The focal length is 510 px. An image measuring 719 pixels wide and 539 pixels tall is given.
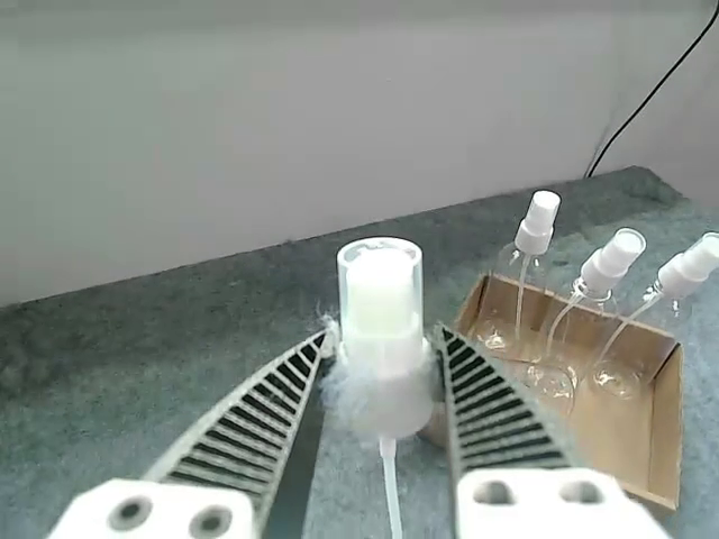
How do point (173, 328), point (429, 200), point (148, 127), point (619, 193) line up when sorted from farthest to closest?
point (619, 193) → point (429, 200) → point (173, 328) → point (148, 127)

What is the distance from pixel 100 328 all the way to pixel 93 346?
0.83 inches

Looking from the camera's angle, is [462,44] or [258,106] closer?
[258,106]

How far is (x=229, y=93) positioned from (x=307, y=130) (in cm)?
7.6

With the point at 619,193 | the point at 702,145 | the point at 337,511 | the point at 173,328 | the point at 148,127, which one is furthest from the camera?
the point at 702,145

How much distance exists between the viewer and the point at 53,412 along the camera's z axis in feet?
1.196

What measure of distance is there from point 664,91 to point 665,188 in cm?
13.6

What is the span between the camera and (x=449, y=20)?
45.2cm

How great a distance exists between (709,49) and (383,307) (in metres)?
0.714

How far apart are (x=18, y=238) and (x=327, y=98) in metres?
0.276

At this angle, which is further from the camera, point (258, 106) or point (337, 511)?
point (258, 106)

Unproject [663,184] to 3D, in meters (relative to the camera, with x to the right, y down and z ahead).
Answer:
(0.421, -0.119, 0.706)

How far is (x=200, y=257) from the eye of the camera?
0.485 meters

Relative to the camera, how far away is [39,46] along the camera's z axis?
336mm

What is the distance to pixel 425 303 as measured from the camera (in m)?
0.480

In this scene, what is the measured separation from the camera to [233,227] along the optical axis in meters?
0.482

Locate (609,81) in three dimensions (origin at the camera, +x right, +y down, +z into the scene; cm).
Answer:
(28.6, -21.7, 58.4)

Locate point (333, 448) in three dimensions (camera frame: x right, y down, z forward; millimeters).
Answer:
(-19, 124, 353)

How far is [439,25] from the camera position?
0.451 meters

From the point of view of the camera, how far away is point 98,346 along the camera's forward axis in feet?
1.369

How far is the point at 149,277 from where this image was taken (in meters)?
0.485

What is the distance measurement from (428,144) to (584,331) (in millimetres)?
243

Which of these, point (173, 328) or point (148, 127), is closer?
point (148, 127)
